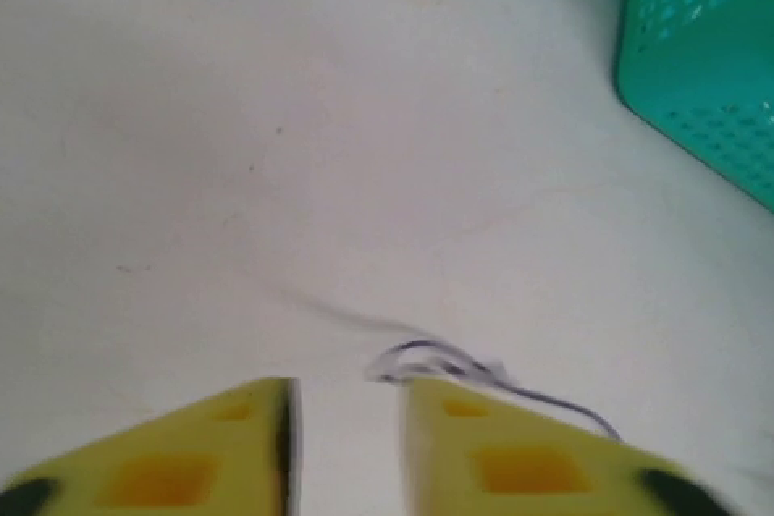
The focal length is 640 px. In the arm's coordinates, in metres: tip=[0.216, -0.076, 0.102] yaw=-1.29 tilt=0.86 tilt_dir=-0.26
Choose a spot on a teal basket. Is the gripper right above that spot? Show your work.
Teal basket: at (736, 55)
Going straight down, the gripper lands at: (173, 380)
Offset right in the picture ≈ 0.182 m
Offset up in the picture ≈ 0.109 m
Picture right, in the arm's axes = (cos(yaw), sin(yaw)) = (cos(-1.29), sin(-1.29)) = (0.277, -0.961)
Picture up, in the arm's axes = (-sin(yaw), cos(yaw)) = (0.961, 0.277)
Move = offset right × picture right + offset up × picture up = 0.182 × (0.277, -0.961) + 0.109 × (0.961, 0.277) = (0.155, -0.145) m
Target = tip + move = (0.216, -0.076) + (0.155, -0.145) = (0.371, -0.221) m
Distance to move = √(0.155² + (-0.145)²) = 0.212 m
Lined up (within 0.02 m)? 0.212 ≥ 0.02, so no
